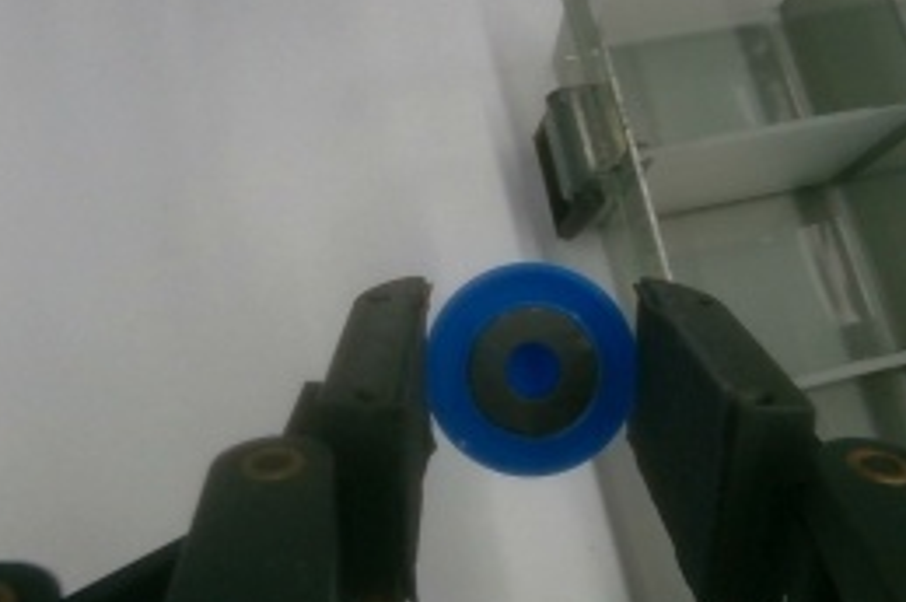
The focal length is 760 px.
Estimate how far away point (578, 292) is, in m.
0.09
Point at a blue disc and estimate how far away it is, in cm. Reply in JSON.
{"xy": [515, 288], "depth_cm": 8.7}
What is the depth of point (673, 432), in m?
0.08
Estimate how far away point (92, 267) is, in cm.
17.7
